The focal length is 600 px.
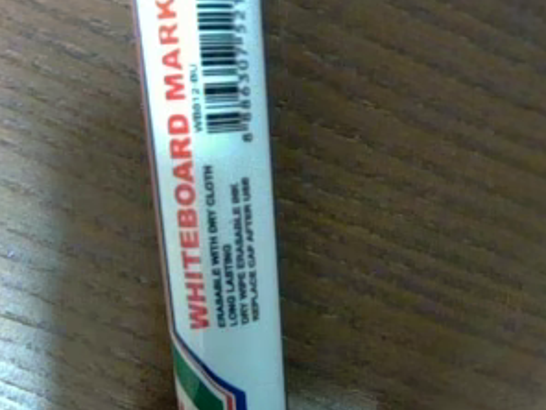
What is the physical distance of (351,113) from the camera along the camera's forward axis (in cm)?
8.7

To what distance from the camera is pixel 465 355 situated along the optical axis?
3.67 inches

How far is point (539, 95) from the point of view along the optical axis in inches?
3.44

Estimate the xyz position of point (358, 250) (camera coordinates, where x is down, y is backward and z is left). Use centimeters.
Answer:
(0.7, -9.0, -1.3)

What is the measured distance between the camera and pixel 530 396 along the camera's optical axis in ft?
0.31

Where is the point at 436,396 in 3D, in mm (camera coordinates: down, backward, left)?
(31, -94, -26)

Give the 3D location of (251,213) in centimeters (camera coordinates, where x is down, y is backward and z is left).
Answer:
(0.1, -7.4, 0.3)

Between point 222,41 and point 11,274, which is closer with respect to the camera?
point 222,41

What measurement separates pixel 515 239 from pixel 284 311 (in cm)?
3.6

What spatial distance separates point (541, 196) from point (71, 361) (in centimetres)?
7.6

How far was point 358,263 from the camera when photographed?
0.09 m

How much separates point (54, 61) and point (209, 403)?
0.05 meters

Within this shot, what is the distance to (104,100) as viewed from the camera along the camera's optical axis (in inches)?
3.41

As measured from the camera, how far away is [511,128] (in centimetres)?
8.8

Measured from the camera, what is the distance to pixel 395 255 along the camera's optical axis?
0.297 feet

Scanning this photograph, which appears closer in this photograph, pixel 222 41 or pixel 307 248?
pixel 222 41

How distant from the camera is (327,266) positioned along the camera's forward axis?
0.09 meters

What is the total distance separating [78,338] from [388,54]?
0.207ft
